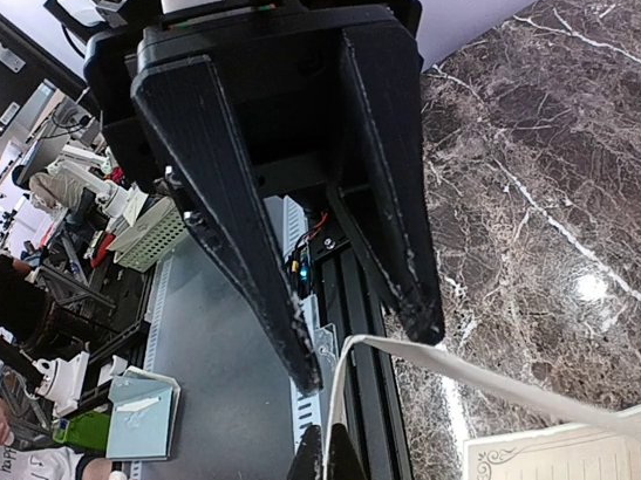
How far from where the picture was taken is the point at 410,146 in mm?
89

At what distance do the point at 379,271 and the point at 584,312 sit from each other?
0.260 meters

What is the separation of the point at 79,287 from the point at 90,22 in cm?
330.3

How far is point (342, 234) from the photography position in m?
0.502

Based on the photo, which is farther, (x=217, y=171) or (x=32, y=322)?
(x=32, y=322)

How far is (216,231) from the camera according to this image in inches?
3.23

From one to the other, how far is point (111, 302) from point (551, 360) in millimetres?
3570

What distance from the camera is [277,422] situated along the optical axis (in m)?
0.416

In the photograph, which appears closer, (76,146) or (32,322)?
(76,146)

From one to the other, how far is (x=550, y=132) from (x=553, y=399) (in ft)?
0.922

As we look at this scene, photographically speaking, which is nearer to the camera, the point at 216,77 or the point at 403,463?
the point at 216,77

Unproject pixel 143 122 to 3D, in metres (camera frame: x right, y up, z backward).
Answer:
(-0.041, 0.027, -0.084)

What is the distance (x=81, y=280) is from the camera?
10.133 ft

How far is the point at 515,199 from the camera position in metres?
0.372

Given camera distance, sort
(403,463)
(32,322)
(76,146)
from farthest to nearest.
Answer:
(32,322), (76,146), (403,463)

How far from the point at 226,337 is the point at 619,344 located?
48.8cm

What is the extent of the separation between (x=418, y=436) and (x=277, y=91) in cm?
30.8

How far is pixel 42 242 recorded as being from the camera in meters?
3.086

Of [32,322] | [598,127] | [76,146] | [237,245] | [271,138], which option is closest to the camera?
[237,245]

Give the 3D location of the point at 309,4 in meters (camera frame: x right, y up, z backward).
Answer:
(-0.003, 0.070, -0.105)

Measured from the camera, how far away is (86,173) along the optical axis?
1.145 m

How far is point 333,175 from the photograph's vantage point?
13.4 cm

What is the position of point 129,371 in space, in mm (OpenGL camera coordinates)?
(-327, -226, -611)
